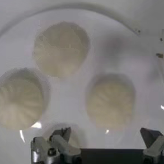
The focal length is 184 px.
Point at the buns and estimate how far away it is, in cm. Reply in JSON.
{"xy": [61, 48], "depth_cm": 30.0}
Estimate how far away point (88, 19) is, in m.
0.29
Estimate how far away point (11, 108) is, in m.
0.28
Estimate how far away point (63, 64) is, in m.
0.30
